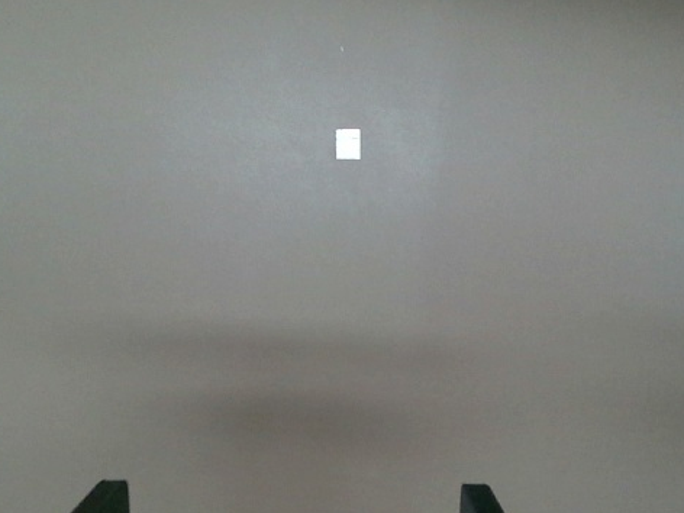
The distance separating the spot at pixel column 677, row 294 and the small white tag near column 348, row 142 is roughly 38.4cm.
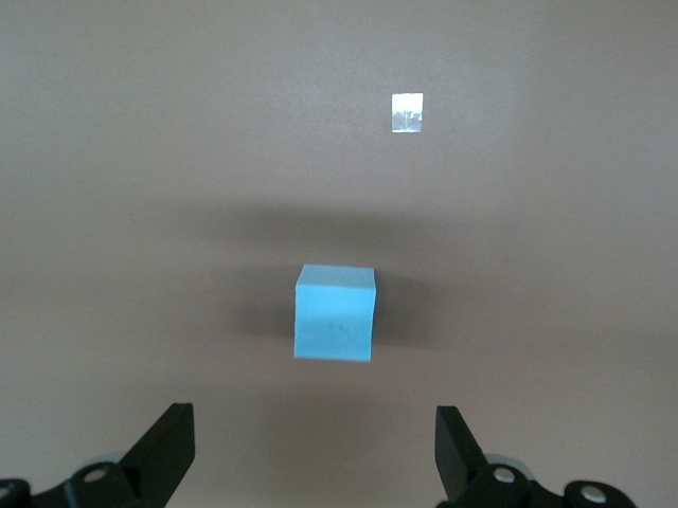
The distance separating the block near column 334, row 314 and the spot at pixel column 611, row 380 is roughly 27.7cm.
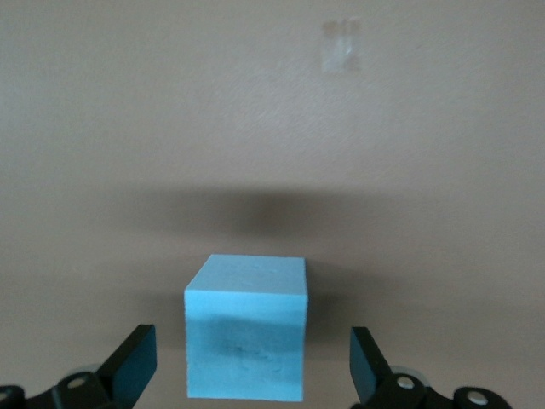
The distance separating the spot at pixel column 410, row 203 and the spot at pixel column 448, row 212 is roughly 2.4cm.
